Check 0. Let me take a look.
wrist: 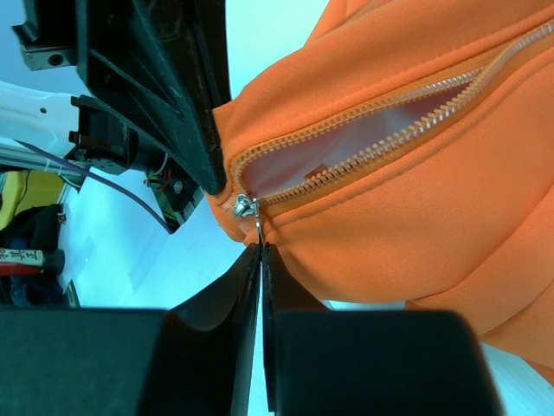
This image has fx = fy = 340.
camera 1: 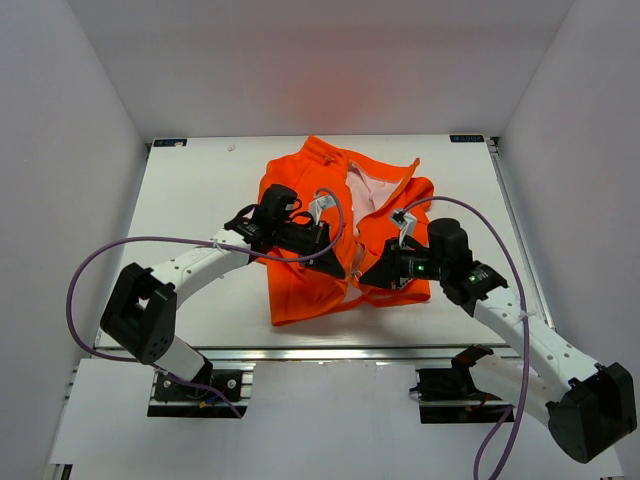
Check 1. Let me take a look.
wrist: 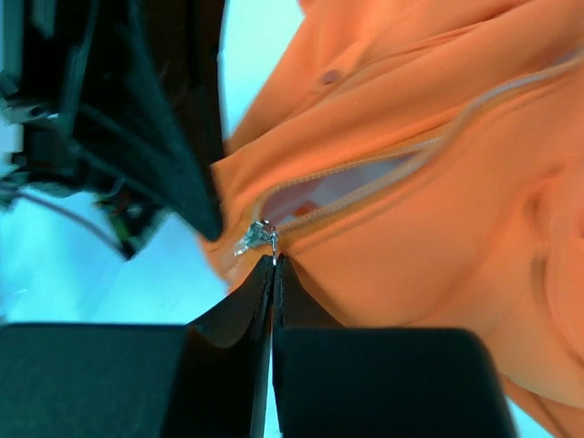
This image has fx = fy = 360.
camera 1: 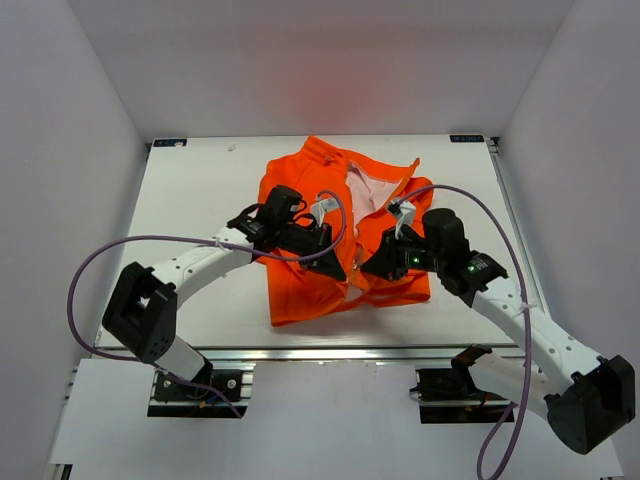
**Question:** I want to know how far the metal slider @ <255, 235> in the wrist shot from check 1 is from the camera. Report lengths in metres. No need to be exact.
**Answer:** The metal slider @ <255, 235> in the wrist shot from check 1 sits about 0.15m away.

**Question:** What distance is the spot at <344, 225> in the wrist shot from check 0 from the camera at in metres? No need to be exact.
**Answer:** It's 0.13m away.

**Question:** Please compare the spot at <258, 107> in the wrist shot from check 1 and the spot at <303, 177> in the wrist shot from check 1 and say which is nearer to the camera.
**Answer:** Pretty sure it's the spot at <303, 177> in the wrist shot from check 1.

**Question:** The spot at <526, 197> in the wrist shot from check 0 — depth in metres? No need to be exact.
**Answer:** Estimated at 0.14m.

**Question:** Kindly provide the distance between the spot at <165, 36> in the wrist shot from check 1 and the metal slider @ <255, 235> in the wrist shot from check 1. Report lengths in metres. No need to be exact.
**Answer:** About 0.08m.

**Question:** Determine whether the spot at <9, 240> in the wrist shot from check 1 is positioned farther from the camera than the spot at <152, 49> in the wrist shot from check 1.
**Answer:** yes

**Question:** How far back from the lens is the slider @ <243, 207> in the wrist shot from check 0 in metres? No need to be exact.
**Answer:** Depth: 0.14m.

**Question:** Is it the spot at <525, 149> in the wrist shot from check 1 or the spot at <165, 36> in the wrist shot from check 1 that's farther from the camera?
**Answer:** The spot at <525, 149> in the wrist shot from check 1, by depth.

